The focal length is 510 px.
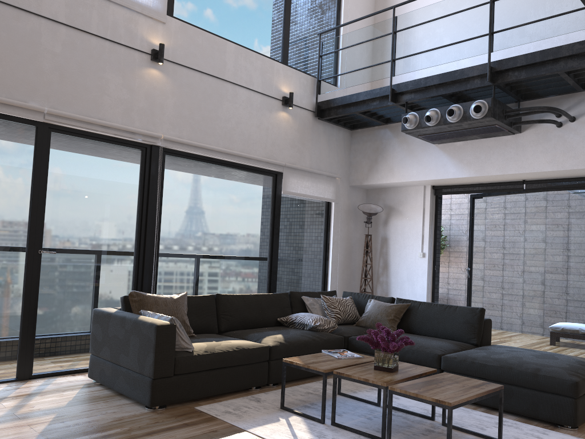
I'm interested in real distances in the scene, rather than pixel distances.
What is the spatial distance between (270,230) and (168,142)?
165 centimetres

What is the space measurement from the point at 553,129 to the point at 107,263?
446 centimetres

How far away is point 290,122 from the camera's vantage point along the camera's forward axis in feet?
19.7

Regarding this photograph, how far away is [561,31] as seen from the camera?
4344 millimetres

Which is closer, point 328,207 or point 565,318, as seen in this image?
point 565,318

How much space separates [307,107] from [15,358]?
410cm

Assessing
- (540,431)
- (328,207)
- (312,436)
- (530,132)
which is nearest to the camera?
(312,436)

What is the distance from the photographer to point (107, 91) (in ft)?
14.5

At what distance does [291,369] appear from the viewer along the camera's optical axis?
4.26 m

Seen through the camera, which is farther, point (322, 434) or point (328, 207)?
point (328, 207)

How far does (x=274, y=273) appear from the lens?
589cm

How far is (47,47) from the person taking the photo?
159 inches

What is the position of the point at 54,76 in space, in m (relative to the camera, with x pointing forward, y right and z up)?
(4.09, -1.92, 1.21)

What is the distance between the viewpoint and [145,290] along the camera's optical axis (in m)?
4.69

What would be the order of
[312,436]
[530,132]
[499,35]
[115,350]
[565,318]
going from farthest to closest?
[565,318], [530,132], [499,35], [115,350], [312,436]

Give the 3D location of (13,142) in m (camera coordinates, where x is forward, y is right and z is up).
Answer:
(3.93, -2.17, 0.66)

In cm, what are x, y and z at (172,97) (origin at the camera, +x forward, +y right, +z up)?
(486, -115, 125)

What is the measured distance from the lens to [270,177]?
589 centimetres

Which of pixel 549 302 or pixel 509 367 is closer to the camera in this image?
pixel 509 367

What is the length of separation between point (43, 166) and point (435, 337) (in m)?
3.81

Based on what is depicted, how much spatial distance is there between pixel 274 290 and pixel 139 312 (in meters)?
2.25

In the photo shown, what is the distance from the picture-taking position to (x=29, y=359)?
13.1ft

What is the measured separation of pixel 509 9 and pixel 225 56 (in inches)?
110
